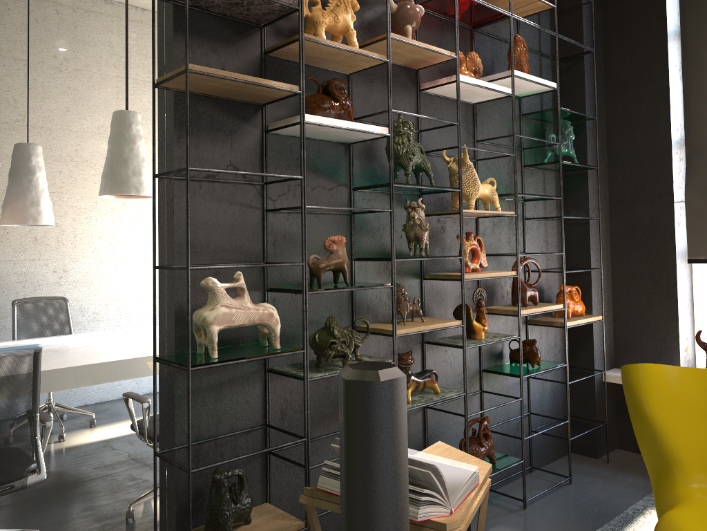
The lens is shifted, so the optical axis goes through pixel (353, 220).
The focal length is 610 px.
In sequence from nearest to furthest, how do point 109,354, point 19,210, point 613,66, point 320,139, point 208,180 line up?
point 19,210 < point 109,354 < point 208,180 < point 320,139 < point 613,66

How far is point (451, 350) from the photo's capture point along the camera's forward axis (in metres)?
3.39

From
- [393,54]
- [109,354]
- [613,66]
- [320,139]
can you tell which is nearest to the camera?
[109,354]

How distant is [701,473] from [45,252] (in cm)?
276

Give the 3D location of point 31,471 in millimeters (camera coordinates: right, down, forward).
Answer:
(-1057, 820, 2005)

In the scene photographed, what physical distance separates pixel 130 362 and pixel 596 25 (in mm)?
3815

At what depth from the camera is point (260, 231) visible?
2.57m

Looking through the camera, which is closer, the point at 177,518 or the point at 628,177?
the point at 177,518

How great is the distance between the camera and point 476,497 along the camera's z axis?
2.21 metres

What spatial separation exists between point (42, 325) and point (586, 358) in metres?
3.42

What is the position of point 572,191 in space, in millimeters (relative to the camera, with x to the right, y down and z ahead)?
(1521, -204, 4251)

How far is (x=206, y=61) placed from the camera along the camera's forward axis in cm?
243

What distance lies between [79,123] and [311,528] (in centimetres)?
163

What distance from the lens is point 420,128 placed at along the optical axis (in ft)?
10.7

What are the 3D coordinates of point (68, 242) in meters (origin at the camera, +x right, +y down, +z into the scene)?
(-0.99, 0.07, 2.11)

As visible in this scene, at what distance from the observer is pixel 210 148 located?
2.43m

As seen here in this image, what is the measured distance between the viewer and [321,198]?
280 cm

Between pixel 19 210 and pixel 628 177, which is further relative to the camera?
pixel 628 177

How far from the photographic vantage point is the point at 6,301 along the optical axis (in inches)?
77.8

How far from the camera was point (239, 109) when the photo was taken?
2.53 meters

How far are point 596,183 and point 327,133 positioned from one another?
7.82 feet

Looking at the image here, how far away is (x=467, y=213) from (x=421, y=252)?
1.18 ft

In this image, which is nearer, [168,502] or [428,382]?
[168,502]
